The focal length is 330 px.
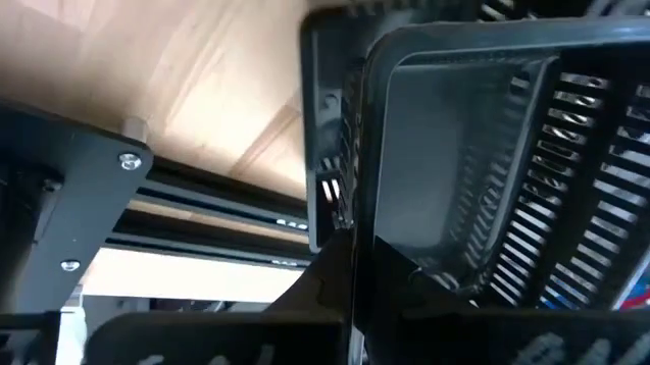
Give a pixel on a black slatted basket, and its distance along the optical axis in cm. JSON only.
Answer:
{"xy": [489, 152], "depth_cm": 15.6}

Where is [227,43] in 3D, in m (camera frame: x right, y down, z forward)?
(-0.046, -0.065, 0.154)

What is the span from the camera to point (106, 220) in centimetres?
18.3

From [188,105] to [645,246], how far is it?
20.8 centimetres

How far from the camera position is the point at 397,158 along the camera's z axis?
0.149 meters

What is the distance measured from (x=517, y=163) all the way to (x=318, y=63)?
0.360 ft

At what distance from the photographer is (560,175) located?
147mm

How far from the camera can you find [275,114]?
19.3cm

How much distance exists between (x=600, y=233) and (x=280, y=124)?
165mm

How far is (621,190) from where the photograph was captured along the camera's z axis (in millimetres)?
128

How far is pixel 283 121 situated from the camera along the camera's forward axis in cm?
19.9

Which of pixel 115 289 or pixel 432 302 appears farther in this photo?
pixel 115 289

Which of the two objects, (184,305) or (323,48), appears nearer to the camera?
(323,48)

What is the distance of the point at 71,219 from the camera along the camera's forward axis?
17.4 cm

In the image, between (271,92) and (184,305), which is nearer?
(271,92)

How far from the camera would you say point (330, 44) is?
0.538ft

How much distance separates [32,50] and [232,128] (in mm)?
91

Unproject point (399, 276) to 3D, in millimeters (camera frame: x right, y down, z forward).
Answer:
(16, 20, 71)
